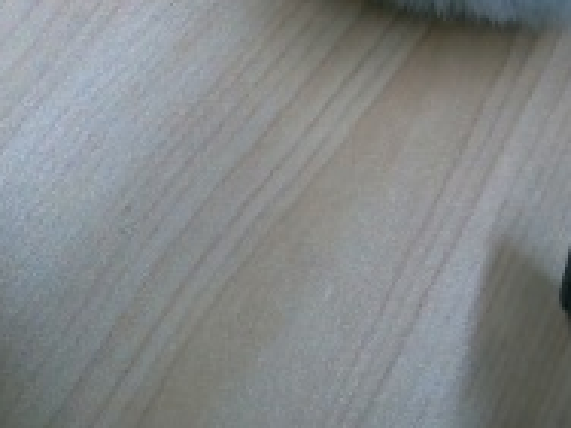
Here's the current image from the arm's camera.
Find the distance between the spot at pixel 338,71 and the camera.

The spot at pixel 338,71 appears at a camera distance of 4.4 inches.

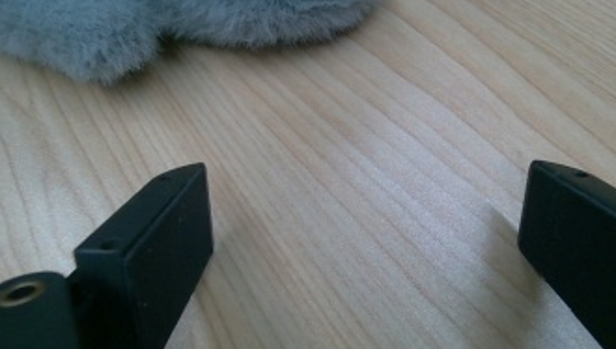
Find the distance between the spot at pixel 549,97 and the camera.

The spot at pixel 549,97 appears at a camera distance of 4.8 inches.

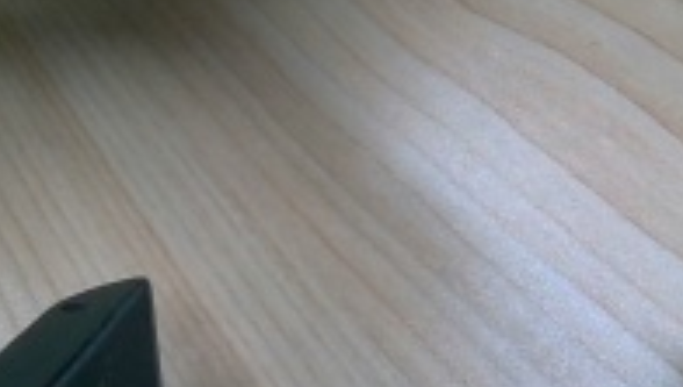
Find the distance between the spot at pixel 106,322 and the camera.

The spot at pixel 106,322 appears at a camera distance of 3.1 inches.

